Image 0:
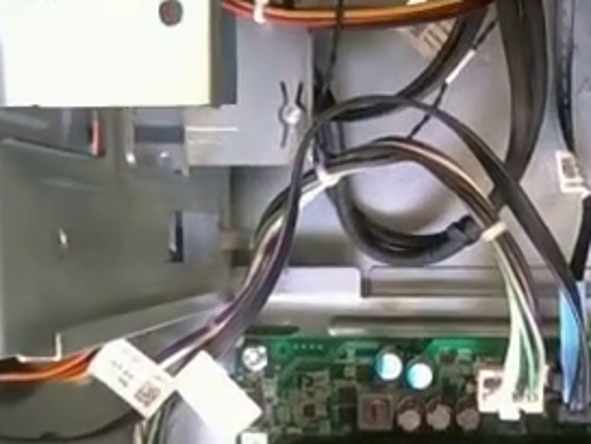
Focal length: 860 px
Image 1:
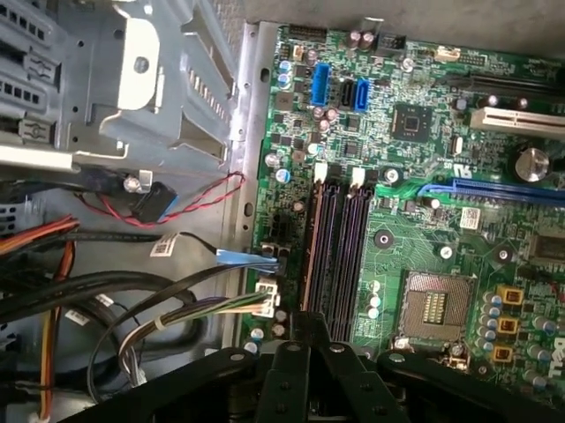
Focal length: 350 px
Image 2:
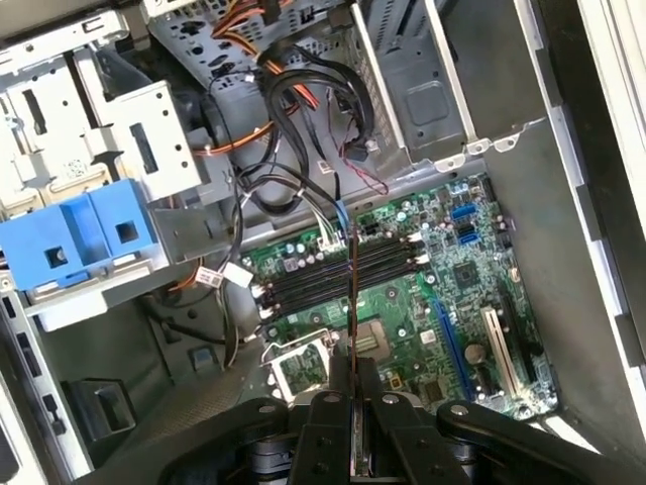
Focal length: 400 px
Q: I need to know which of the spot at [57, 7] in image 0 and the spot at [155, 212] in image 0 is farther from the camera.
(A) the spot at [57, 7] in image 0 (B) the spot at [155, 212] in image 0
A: B
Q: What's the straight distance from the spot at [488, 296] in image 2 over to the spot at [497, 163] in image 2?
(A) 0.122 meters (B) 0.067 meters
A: A
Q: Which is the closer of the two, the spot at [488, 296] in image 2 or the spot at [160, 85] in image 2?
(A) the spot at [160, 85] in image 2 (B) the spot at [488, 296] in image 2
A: A
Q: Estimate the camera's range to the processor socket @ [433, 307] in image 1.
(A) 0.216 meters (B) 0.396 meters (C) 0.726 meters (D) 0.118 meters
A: A
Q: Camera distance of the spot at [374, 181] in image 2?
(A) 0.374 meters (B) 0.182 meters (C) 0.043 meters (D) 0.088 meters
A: A
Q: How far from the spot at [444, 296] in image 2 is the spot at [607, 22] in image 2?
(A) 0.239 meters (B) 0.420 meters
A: A
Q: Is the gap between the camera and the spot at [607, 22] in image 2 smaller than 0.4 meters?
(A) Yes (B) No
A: A
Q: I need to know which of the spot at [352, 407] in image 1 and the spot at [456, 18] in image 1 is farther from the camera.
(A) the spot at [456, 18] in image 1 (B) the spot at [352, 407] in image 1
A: A
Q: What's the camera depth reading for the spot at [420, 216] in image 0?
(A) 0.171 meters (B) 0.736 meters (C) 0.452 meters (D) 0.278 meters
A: D
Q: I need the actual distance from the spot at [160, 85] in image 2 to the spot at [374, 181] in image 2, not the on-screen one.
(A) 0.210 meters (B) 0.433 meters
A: A
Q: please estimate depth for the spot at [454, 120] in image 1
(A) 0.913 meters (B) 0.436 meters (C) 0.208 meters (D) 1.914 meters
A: C
